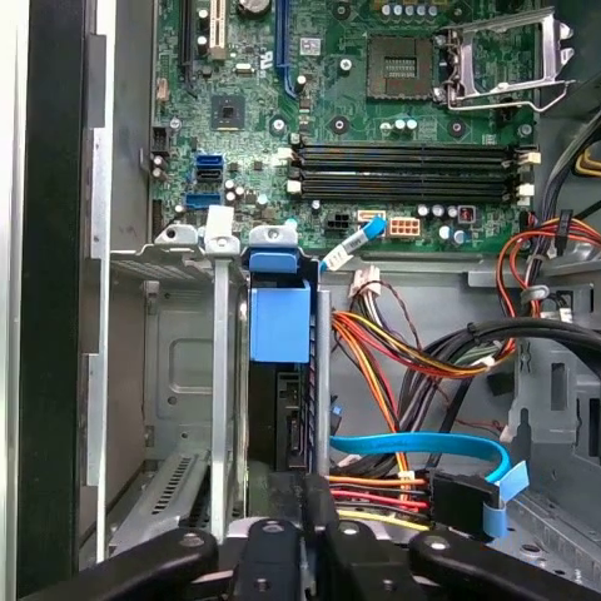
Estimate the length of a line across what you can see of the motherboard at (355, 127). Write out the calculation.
Physical size ≈ 24.2 cm
Opposite edges: (153, 127), (532, 127)
Apparent size = 532 - 153 = 379 px
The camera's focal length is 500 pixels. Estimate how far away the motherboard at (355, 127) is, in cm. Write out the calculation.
Distance = focal length * physical size / apparent size = 500 * 24.2 / 379 = 31.9 cm
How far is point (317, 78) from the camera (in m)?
0.318
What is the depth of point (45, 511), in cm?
15.9
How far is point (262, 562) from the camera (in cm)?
9.6
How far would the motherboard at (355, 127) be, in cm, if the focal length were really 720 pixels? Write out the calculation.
Distance = focal length * physical size / apparent size = 720 * 24.2 / 379 = 46.0 cm
